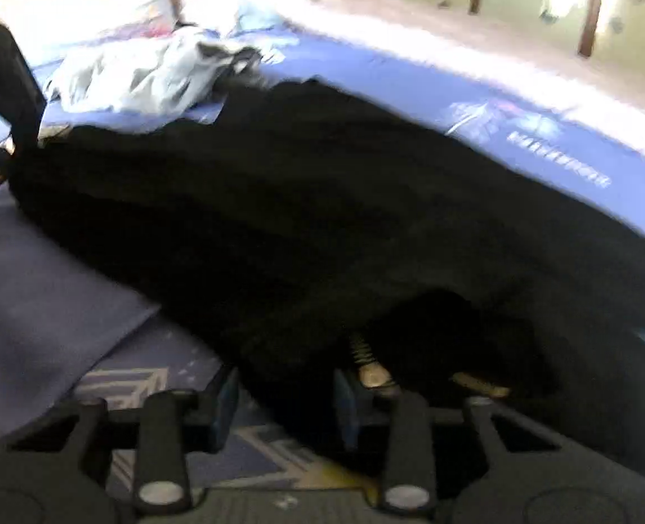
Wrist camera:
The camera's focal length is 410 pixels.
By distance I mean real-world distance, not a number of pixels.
The estimated distance from the point at (520, 19) to the point at (493, 448) is 2.205 meters.
Seen from the camera, the point at (38, 5) lies at a depth of 0.499 meters.
Between the point at (427, 444) and the point at (168, 29), the one closer to the camera is the point at (427, 444).
The point at (493, 448) appears at a camera distance of 0.068 meters.
The depth at the point at (168, 430) is 0.073 meters.
